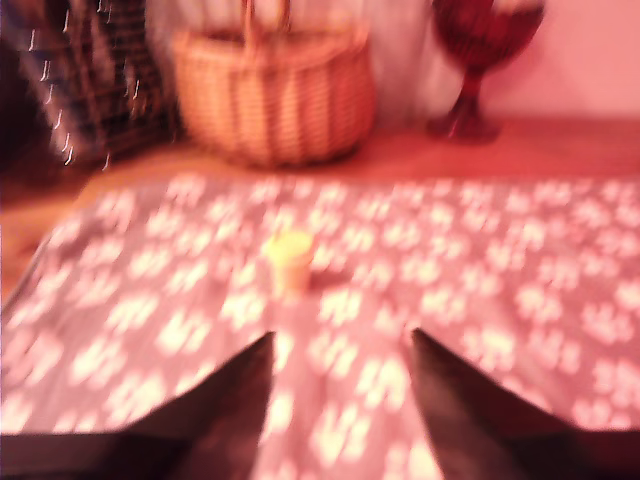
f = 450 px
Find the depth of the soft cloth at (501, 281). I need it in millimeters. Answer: 349 millimeters.
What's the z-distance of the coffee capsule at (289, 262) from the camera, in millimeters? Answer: 308 millimeters.
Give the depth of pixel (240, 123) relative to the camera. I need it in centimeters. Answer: 45.9 centimeters.
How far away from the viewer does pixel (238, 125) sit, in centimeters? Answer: 46.2 centimeters.
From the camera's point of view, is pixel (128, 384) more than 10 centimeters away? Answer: Yep.
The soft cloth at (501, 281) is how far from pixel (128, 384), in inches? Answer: 10.7 inches.
